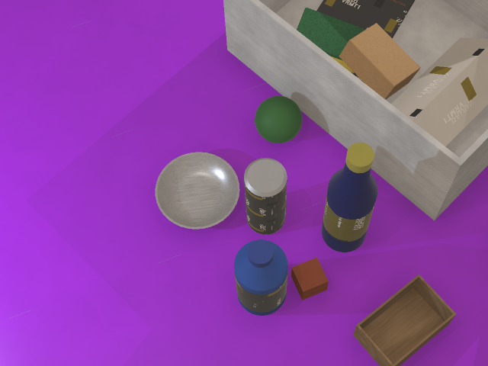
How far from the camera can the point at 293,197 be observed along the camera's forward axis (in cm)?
114.9

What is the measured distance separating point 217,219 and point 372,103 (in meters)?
0.26

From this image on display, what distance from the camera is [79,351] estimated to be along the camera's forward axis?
1.07 meters

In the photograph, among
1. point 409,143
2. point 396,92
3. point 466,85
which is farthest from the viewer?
point 396,92

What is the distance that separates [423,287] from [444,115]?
23.3 cm

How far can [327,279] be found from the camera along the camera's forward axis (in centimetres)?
106.1

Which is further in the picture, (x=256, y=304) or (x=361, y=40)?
(x=361, y=40)

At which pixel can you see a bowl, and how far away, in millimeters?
[197, 191], 1153 millimeters

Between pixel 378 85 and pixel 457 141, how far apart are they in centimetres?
14.2

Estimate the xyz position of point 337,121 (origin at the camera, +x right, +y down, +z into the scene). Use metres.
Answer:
(0.128, -0.084, 1.141)

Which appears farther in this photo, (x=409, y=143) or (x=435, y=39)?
(x=435, y=39)

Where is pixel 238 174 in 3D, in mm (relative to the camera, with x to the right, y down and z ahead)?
(-8, -12, 1167)

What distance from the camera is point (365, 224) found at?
104.3cm

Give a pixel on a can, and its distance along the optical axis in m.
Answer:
[265,195], 1.008 m

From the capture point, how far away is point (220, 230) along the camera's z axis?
44.54 inches

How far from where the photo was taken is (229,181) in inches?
45.19

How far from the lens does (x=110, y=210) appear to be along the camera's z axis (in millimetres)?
1149

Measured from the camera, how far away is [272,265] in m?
0.97

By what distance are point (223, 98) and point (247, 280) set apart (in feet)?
1.11
